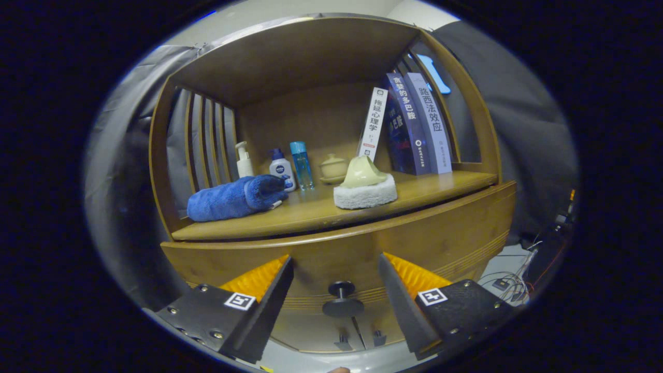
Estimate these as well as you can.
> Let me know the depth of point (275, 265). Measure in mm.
About 123 mm.
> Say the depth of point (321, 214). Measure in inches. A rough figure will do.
It's about 7 in away.
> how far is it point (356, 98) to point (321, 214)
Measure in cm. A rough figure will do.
approx 48 cm
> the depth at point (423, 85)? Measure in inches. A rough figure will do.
Depth: 9 in.
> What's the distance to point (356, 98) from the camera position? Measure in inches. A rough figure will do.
That's 19 in.
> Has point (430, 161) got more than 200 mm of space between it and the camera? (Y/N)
Y
